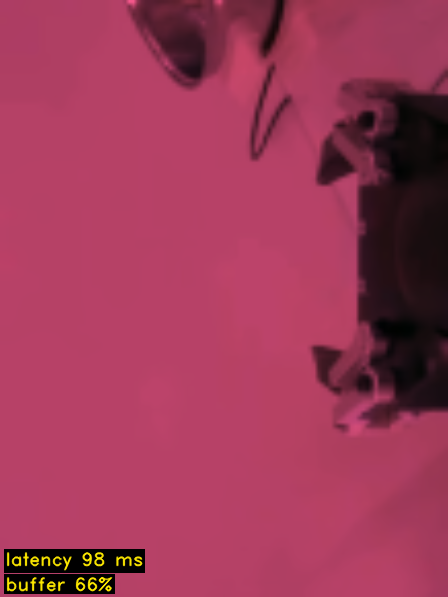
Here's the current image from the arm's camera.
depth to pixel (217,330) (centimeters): 61.4
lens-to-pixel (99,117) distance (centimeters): 61.4
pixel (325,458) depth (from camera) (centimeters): 61.3
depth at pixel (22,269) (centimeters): 58.9
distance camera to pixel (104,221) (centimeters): 60.6
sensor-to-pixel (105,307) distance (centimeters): 59.5
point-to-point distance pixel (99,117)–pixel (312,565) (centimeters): 74.6
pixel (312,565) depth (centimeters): 59.2
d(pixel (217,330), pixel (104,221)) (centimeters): 23.7
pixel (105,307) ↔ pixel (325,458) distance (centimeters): 40.3
